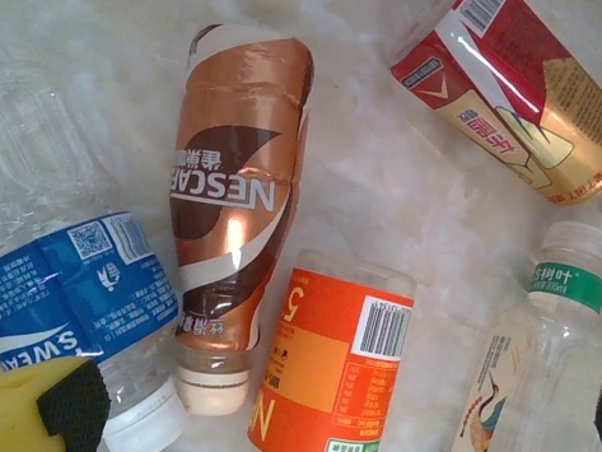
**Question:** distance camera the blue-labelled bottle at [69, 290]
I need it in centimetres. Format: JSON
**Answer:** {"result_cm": 16.9}

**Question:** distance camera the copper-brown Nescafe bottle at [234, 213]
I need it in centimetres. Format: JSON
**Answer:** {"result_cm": 20.1}

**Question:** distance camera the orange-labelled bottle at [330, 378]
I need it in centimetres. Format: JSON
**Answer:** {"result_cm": 20.0}

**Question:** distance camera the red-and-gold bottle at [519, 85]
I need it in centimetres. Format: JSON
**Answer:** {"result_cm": 25.5}

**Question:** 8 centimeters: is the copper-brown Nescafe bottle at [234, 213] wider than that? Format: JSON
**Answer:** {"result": false}

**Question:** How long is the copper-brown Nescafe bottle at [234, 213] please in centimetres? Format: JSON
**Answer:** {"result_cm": 16.2}

